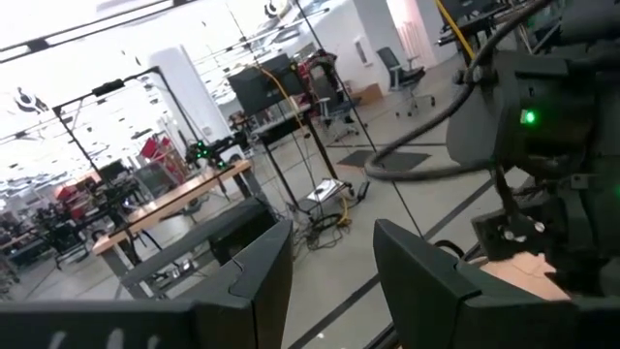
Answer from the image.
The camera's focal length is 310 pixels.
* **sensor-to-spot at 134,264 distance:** 2.52 m
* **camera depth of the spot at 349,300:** 1.79 m
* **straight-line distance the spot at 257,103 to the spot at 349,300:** 1.72 m
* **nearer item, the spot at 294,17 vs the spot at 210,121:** the spot at 210,121
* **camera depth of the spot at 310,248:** 2.52 m
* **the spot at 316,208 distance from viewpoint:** 3.03 m
